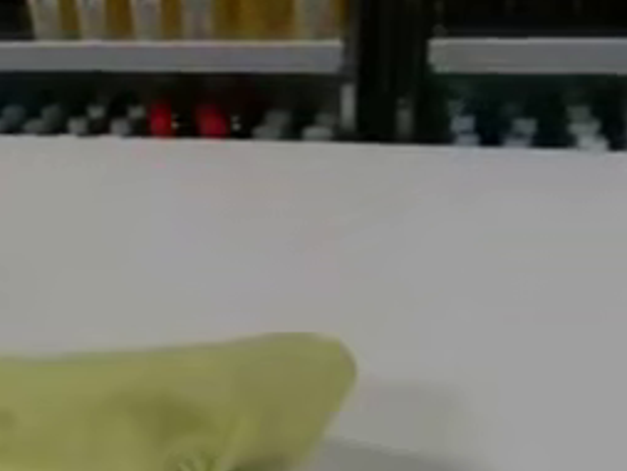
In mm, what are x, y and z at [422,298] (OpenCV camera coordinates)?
(54, 33, 427)

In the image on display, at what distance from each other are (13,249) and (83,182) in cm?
9.3

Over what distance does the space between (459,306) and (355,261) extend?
67 millimetres

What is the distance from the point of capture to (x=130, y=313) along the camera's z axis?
42.7cm

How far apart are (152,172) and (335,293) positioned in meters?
0.21

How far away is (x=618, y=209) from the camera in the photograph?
19.40 inches

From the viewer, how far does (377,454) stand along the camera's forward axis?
1.085ft

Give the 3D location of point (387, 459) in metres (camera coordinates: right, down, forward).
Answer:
(0.029, 0.090, 0.328)

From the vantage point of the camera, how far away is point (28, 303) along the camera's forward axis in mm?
437

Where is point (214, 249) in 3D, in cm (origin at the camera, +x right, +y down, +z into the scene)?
(-5.9, 0.8, 48.0)

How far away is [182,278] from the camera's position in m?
0.46

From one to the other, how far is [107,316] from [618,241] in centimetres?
27.4

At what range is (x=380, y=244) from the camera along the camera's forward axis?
1.561 feet

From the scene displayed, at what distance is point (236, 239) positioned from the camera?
19.30 inches

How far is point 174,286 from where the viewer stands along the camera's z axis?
448 mm

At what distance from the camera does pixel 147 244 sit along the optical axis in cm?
49.1
